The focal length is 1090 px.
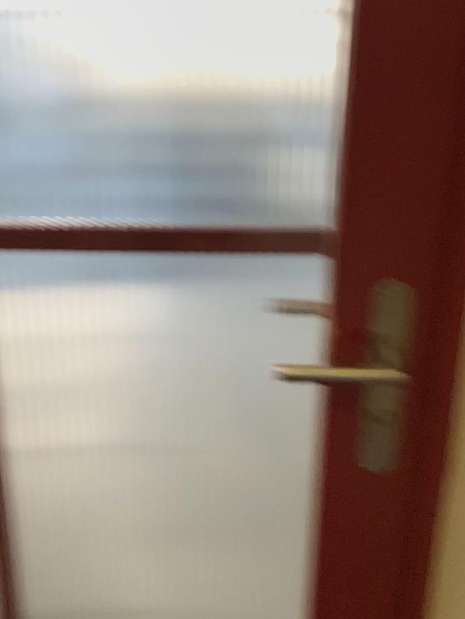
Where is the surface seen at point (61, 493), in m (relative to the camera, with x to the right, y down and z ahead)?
(-0.43, 0.46, 2.68)

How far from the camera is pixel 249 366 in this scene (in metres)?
3.26

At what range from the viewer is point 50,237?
45.0 inches

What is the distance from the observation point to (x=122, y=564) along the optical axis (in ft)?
7.86

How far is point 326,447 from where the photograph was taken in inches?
48.6

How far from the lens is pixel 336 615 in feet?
4.26

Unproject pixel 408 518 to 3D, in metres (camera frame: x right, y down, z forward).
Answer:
(0.20, 0.24, 1.23)

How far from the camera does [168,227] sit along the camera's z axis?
117 cm

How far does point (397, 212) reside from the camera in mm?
1080

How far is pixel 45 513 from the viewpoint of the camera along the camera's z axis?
8.54 ft

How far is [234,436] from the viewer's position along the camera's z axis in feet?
9.56

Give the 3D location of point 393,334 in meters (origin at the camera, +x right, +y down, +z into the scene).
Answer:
(0.16, 0.03, 1.11)
